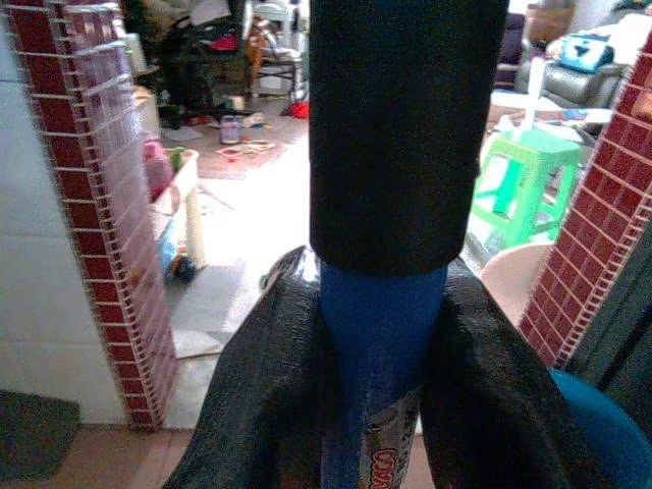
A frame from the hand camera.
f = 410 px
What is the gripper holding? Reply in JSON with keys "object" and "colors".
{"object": "cylindrical handle or tube", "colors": ["black", "blue"]}

distance from camera to the surface at (554, 302)? Give it in cm. Round it.
The surface at (554, 302) sits about 90 cm away.

Which has the larger depth value, the surface at (198, 221) or the spot located at (379, 357)?
The surface at (198, 221).

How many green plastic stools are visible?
One green stool.

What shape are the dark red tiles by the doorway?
The dark red tiles are small rectangles.

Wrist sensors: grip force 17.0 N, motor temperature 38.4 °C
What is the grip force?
The grip force is 17.0 N.

